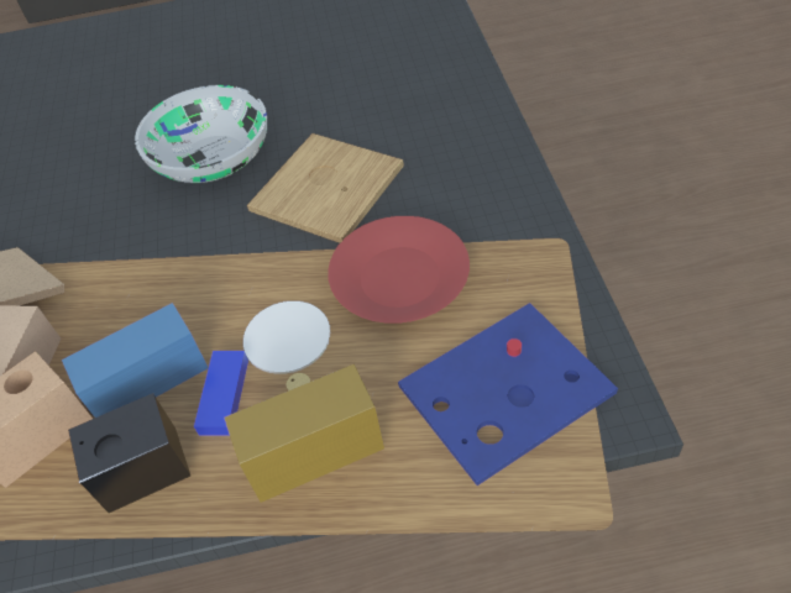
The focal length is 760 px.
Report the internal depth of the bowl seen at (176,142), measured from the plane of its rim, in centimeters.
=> 5.5 cm.
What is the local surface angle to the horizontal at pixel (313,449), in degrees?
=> 90 degrees.
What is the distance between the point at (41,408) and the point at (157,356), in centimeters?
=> 12.1 cm.
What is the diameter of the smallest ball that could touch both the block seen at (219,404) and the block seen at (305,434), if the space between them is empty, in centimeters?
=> 3.2 cm.
